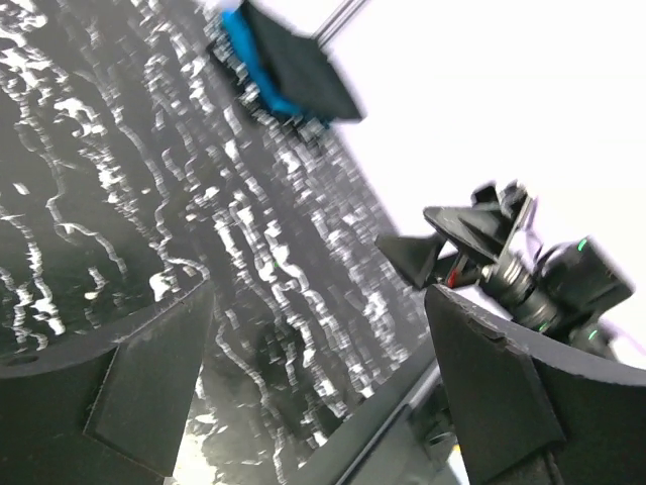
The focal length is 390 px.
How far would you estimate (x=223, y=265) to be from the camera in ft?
1.31

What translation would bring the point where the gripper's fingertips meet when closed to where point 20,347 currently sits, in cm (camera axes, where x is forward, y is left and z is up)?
(8.9, 18.4, -4.2)

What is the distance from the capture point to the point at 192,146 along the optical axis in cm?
46.5

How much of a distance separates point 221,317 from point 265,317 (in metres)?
0.06

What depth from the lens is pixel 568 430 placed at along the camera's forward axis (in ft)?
0.21

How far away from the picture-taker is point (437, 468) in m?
0.47

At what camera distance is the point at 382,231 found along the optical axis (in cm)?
75.3

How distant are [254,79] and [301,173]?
19.8 cm

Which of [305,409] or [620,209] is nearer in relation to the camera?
[305,409]

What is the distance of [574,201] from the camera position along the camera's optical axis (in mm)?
712

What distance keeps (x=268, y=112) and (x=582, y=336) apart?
0.55 m

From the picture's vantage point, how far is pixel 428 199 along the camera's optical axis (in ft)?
2.79

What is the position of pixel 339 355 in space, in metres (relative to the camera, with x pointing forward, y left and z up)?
(0.462, -0.018, -0.128)

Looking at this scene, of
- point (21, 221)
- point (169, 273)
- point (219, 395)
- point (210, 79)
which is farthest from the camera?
point (210, 79)

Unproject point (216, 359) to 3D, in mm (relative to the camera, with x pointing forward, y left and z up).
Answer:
(336, 92, -97)

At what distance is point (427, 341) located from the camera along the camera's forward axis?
0.65 m

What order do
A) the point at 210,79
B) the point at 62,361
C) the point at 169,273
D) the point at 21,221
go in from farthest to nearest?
the point at 210,79 > the point at 169,273 > the point at 21,221 > the point at 62,361

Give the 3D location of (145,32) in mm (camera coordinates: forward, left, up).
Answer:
(521, 239, 285)

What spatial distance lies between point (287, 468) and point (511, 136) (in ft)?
2.30

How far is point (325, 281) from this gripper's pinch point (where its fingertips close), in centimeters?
37.3

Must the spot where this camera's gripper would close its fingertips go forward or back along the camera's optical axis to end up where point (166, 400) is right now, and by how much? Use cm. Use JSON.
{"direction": "back", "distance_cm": 4.1}

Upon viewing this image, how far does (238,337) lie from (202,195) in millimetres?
166

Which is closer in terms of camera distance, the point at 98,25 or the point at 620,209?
the point at 98,25

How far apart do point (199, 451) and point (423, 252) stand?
0.31 metres

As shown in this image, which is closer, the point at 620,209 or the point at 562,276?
the point at 562,276

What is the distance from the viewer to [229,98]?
59.2 centimetres

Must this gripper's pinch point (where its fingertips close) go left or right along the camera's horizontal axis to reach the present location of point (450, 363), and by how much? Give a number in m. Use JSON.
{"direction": "right", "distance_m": 0.042}
